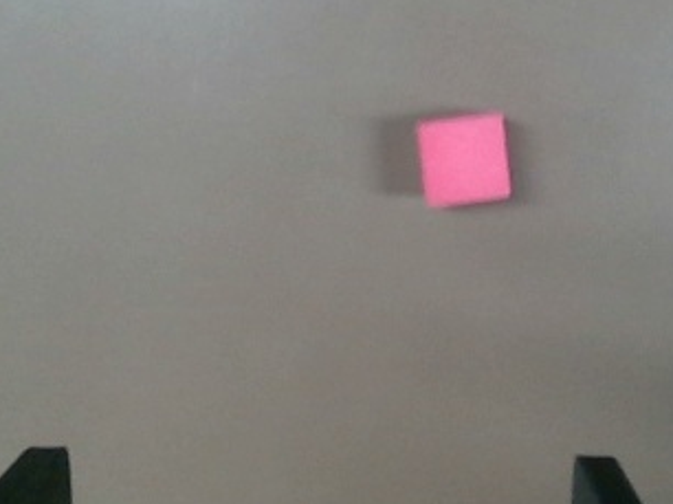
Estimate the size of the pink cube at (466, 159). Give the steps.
Real size ≈ 6.1 cm
Edge pixels: (420, 165), (506, 155)
Apparent size = √((506 − 420)² + (165 − 155)²) = 87 px
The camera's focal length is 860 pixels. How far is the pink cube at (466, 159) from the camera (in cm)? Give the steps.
Depth = focal length × real size / apparent size = 860 × 6.1 / 87 = 60.3 cm
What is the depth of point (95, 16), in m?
0.66
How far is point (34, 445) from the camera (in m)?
0.70
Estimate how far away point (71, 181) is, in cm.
67.0
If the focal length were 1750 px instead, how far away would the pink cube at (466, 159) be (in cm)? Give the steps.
Depth = focal length × real size / apparent size = 1750 × 6.1 / 87 = 122.7 cm
